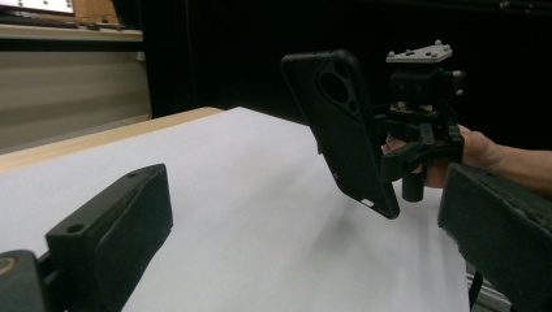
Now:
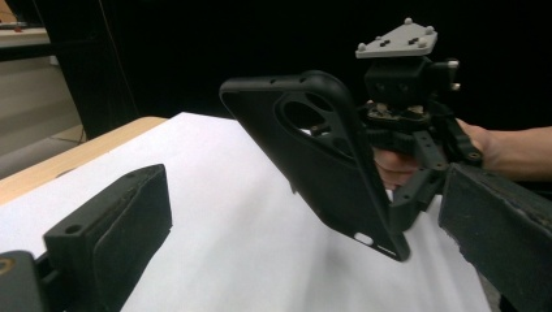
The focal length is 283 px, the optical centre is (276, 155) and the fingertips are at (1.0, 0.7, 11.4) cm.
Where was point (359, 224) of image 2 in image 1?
[365, 188]
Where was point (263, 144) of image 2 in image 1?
[302, 108]
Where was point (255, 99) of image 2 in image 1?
[301, 68]
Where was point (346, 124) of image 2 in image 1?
[355, 87]
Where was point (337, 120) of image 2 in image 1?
[350, 85]
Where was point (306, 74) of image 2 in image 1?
[333, 49]
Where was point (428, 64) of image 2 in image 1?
[440, 72]
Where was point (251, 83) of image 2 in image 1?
[302, 55]
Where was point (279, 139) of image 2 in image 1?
[314, 104]
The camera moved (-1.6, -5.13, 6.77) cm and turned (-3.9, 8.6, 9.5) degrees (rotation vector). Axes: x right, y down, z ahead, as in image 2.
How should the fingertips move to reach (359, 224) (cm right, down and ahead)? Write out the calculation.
In image 1: (365, 188)
Lens distortion: small
With the camera's turn undone = (365, 188) rotated by (3.9, -8.6, -9.5) degrees = (322, 157)
Parallax in y = 157 - 224 = -67 px
Pixels from centre = 157 - 155 = 2 px
Depth = (focal length * move down - pixels from centre * move ahead) / parallax = (283 * (-5.13) - 2 * 6.77) / (-67) = (-1451.79 - 13.54) / (-67) = -1465.33 / (-67) = 21.9 cm
Right of the camera = (x - centre x) * depth / focal length = (359 - 276) * 21.9 / 283 = 6.4 cm
Down from the camera = (y - centre y) * depth / focal length = (224 - 155) * 21.9 / 283 = 5.3 cm
From the fingertips = (right, down, depth) - fingertips = (6.4, 5.3, 21.9) - (1.0, 0.7, 11.4) = (5.4, 4.6, 10.5) cm
Between the fingers? no
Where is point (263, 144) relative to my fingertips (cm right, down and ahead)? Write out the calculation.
In image 1: (302, 108)
Lens distortion: small
With the camera's turn undone = (302, 108) rotated by (3.9, -8.6, -9.5) degrees = (250, 88)
Parallax in y = 88 - 144 = -56 px
Pixels from centre = 88 - 155 = -67 px
Depth = (focal length * move down - pixels from centre * move ahead) / parallax = (283 * (-5.13) - (-67) * 6.77) / (-56) = (-1451.79 - (-453.59)) / (-56) = -998.2 / (-56) = 17.8 cm
Right of the camera = (x - centre x) * depth / focal length = (263 - 276) * 17.8 / 283 = -0.8 cm
Down from the camera = (y - centre y) * depth / focal length = (144 - 155) * 17.8 / 283 = -0.7 cm
From the fingertips = (right, down, depth) - fingertips = (-0.8, -0.7, 17.8) - (1.0, 0.7, 11.4) = (-1.8, -1.4, 6.4) cm
Between the fingers? no
